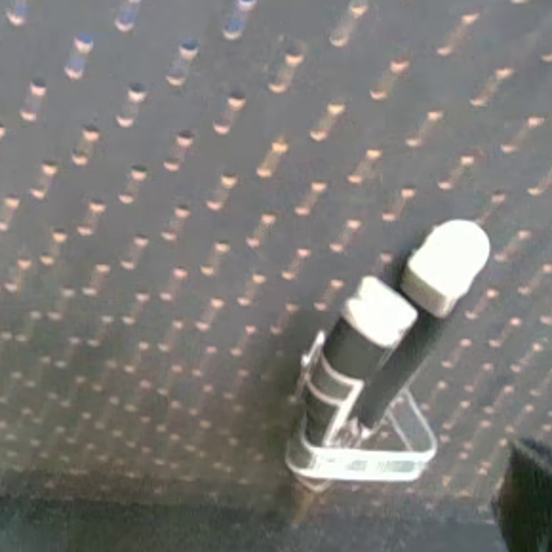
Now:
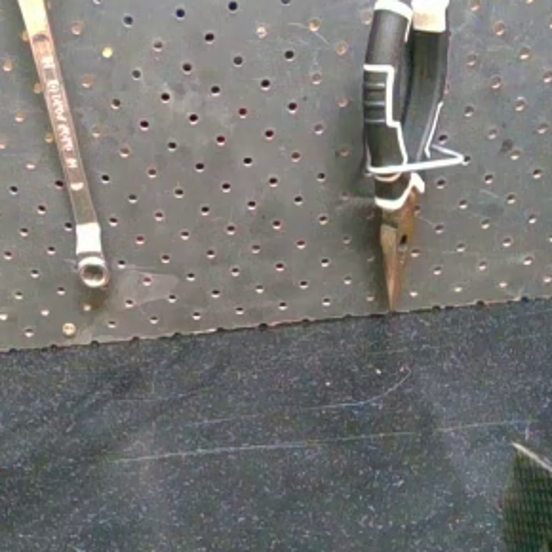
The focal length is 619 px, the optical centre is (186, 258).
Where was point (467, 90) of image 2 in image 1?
[461, 338]
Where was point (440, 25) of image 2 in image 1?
[447, 312]
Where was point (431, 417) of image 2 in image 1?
out of view
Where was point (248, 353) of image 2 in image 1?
[106, 548]
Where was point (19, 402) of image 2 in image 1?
out of view
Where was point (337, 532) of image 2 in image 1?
out of view
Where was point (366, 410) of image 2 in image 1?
out of view
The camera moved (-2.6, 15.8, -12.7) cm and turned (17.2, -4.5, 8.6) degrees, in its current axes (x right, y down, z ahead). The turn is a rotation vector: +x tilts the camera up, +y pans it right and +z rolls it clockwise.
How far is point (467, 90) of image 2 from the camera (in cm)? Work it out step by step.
Match in image 1: (461, 338)
Lens distortion: small
With the camera's turn undone = (461, 338) rotated by (-17.2, 4.5, -8.6) degrees = (572, 495)
Disparity in y = 495 - 90 = 405 px
Pixels from centre = 495 - 258 = 237 px
Depth = (focal length · move down - pixels from centre · move ahead) / disparity = (619 · 15.8 - 237 · (-12.7)) / 405 = (9780.2 - (-3009.9)) / 405 = 12790.1 / 405 = 31.6 cm
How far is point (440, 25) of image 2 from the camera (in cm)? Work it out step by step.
Match in image 1: (447, 312)
Lens distortion: small
With the camera's turn undone = (447, 312) rotated by (-17.2, 4.5, -8.6) degrees = (547, 466)
Disparity in y = 466 - 25 = 441 px
Pixels from centre = 466 - 258 = 208 px
Depth = (focal length · move down - pixels from centre · move ahead) / disparity = (619 · 15.8 - 208 · (-12.7)) / 441 = (9780.2 - (-2641.6)) / 441 = 12421.8 / 441 = 28.2 cm
